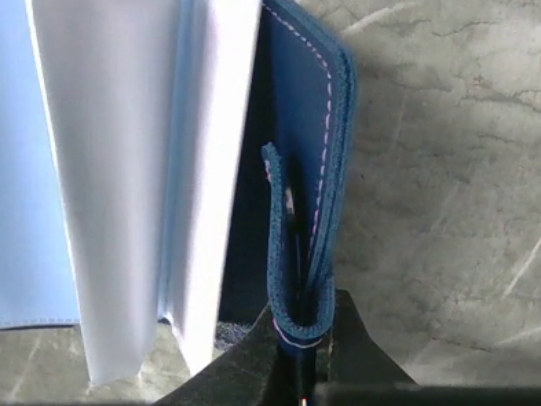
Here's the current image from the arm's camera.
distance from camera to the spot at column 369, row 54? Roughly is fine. 13 cm.
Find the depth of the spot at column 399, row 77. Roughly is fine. 13 cm.
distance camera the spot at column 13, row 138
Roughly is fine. 13 cm.
